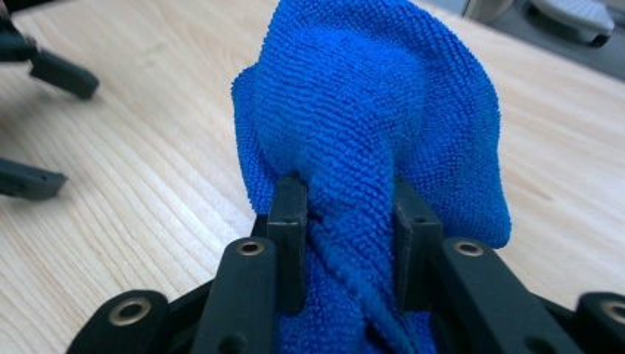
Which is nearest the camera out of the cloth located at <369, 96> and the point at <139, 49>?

Closer: the cloth located at <369, 96>

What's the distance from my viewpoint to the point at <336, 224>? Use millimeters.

It's roughly 87mm from the lens.

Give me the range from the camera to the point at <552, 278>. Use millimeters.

It's about 183mm away.

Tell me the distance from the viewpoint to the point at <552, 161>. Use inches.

9.3in from the camera.

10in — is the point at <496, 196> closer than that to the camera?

yep

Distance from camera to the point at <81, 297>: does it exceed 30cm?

nope

